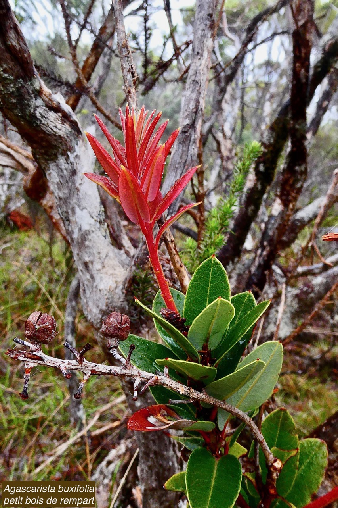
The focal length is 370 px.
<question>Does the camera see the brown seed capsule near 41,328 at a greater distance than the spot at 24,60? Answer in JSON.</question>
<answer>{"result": false}</answer>
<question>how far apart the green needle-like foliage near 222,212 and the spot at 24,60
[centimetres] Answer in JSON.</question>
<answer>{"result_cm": 10.2}</answer>
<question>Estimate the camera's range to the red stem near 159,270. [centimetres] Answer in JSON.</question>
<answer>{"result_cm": 9.6}</answer>
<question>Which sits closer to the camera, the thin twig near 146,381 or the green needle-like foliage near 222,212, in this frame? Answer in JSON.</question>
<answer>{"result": "thin twig"}</answer>
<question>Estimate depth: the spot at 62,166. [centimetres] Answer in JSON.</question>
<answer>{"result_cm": 16.7}</answer>
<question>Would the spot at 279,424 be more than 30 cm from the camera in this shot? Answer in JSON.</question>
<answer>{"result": false}</answer>
